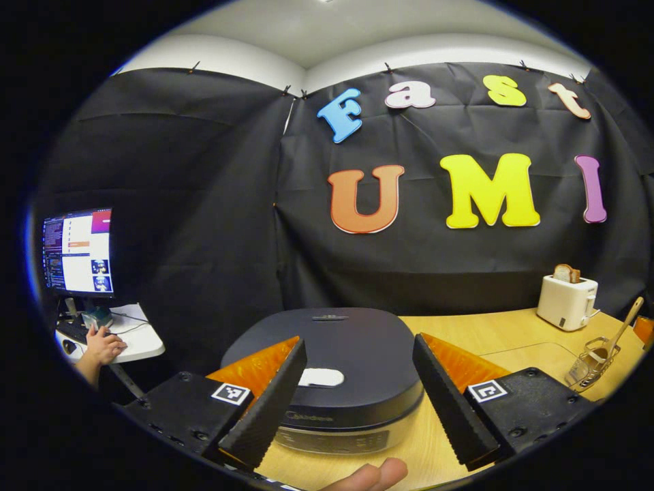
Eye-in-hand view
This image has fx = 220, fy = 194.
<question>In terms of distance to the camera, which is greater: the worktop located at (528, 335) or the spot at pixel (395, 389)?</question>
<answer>worktop located at (528, 335)</answer>
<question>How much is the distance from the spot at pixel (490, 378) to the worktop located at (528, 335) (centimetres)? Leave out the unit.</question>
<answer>55.9</answer>
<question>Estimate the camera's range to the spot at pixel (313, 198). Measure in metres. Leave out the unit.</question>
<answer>0.838</answer>
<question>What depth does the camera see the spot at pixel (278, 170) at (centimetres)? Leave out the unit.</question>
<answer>92.8</answer>
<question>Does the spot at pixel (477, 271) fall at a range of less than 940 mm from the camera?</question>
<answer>yes</answer>
